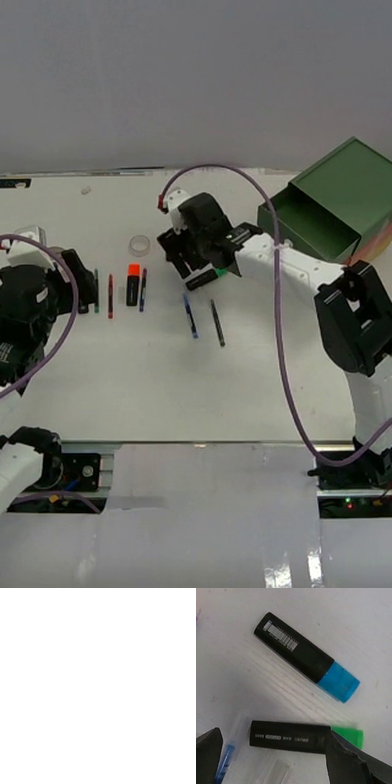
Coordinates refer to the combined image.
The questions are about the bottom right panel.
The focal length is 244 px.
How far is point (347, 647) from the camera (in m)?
0.231
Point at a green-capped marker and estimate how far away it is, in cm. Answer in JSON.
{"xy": [298, 735], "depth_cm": 21.9}
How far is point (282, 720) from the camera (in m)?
0.231
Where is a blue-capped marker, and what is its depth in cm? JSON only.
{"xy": [307, 657], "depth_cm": 21.2}
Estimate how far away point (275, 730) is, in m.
0.219
